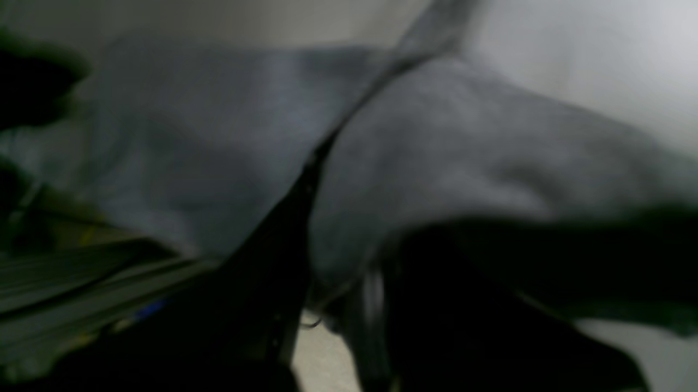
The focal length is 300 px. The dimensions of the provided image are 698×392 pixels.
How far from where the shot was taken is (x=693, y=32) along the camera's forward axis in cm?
17.8

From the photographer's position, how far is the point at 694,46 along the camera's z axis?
178mm
